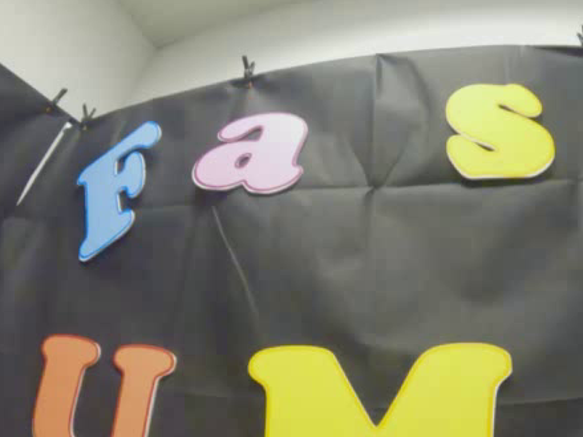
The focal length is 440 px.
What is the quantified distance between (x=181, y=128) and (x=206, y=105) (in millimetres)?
91

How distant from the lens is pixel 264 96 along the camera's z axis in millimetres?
937

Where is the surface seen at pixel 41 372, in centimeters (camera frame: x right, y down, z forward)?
(-49.2, 30.2, 64.7)

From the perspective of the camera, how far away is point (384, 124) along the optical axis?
750mm

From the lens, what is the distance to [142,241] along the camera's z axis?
0.77 m

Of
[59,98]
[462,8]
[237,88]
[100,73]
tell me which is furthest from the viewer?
[100,73]

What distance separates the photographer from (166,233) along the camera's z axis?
29.86 inches

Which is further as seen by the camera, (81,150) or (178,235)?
(81,150)

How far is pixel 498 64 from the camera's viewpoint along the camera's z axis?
0.74 meters

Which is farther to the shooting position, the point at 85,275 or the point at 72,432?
the point at 85,275

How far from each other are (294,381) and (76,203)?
71.9 centimetres

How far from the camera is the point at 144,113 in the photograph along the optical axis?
1.06 m

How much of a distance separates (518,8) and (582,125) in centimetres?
114.3

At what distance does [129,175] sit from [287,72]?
1.484 ft

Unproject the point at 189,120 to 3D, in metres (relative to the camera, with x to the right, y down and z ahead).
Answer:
(-0.250, -0.271, 0.971)

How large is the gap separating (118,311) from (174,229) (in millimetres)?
197

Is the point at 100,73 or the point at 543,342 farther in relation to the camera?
the point at 100,73

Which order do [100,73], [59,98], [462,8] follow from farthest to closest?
[100,73] > [462,8] > [59,98]

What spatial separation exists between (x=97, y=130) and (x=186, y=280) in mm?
702

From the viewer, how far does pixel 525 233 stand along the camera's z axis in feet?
1.76

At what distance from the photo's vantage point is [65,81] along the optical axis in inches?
62.77

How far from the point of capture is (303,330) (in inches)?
22.21

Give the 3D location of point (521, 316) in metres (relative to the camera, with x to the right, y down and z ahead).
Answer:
(0.296, 0.140, 0.470)
